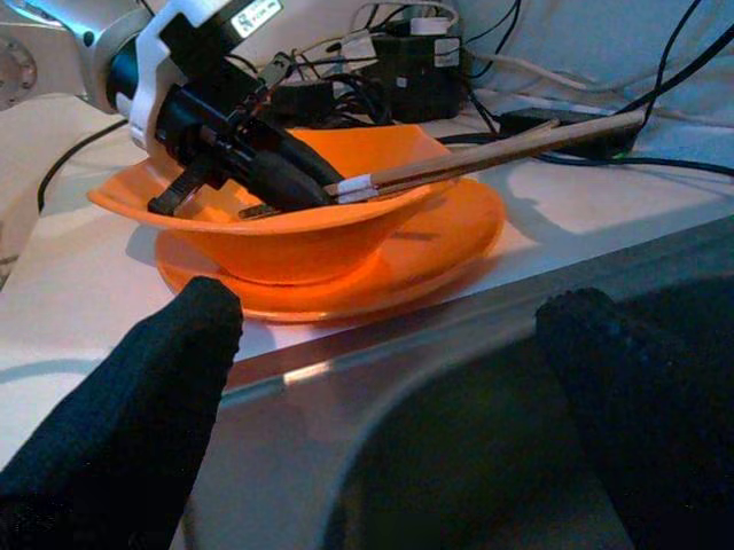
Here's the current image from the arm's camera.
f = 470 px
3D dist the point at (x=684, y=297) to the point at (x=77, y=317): 33.1 centimetres
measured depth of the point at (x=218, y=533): 13.5 centimetres
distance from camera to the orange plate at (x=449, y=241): 27.2 centimetres
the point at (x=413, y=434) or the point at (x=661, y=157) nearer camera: the point at (x=413, y=434)
